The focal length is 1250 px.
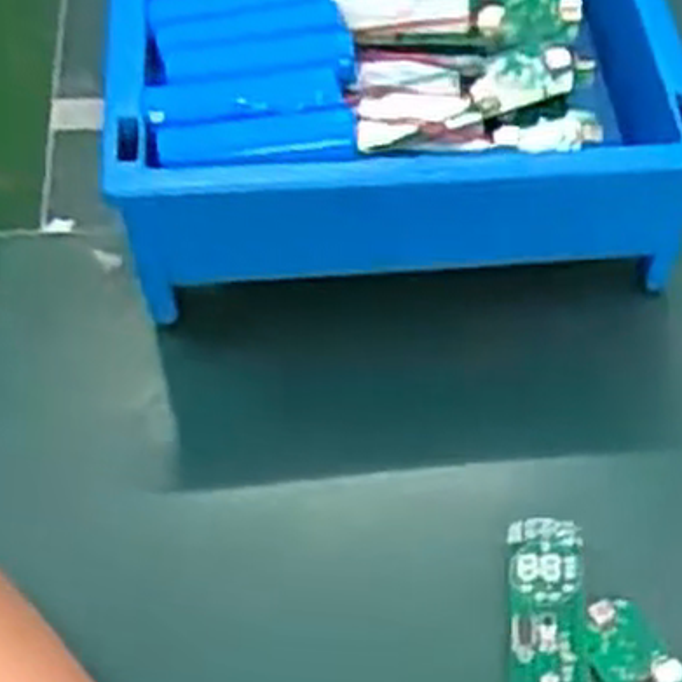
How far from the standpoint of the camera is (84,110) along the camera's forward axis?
587 millimetres

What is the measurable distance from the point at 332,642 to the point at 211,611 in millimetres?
47

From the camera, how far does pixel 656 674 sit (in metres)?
0.400

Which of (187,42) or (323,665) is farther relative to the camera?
(187,42)

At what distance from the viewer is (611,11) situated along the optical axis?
0.566 m

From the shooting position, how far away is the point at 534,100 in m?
0.470

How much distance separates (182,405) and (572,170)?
0.175m

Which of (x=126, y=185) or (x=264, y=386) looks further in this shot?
(x=264, y=386)

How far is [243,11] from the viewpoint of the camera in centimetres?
48.5

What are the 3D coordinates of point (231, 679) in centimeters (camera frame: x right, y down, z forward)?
(-3.8, 11.6, 42.7)

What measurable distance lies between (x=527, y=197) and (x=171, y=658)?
0.672ft

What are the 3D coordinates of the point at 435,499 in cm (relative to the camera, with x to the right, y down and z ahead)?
(3.4, 5.8, 45.0)

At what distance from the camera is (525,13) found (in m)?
0.491

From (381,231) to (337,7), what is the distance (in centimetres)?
8.7

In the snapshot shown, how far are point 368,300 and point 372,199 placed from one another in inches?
2.60

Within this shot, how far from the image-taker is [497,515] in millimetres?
441

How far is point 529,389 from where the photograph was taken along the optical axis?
0.482 metres

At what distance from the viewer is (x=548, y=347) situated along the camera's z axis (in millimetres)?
495

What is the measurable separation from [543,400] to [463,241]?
6.8 centimetres

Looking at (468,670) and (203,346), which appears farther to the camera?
(203,346)

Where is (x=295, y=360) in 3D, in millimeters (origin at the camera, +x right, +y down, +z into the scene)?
(-17, 8, 493)
